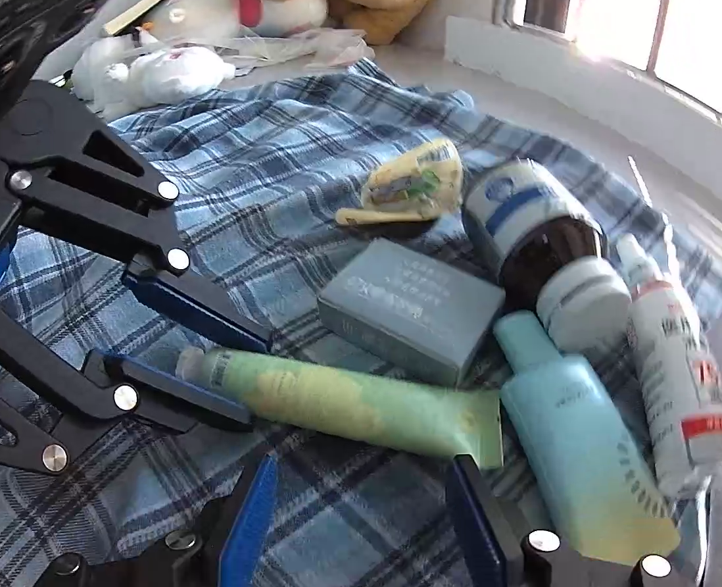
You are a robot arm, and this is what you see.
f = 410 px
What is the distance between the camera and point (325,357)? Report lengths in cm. about 15.8 cm
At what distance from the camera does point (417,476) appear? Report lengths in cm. about 12.3 cm
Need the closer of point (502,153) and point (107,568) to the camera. point (107,568)
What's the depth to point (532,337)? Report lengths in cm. about 14.2 cm
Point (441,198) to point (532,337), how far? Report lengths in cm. about 8.3 cm
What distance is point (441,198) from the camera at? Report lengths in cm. about 19.1 cm
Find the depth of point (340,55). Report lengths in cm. about 51.4 cm
